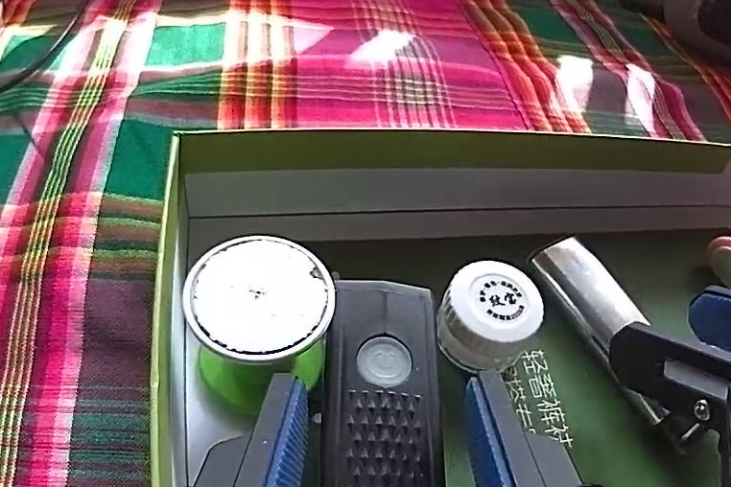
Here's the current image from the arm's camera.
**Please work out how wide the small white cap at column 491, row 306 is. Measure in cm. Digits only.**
2.5

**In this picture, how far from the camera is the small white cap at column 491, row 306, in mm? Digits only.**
154

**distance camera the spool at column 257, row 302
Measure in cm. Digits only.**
12.8

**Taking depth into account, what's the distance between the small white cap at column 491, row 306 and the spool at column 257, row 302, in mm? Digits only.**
62

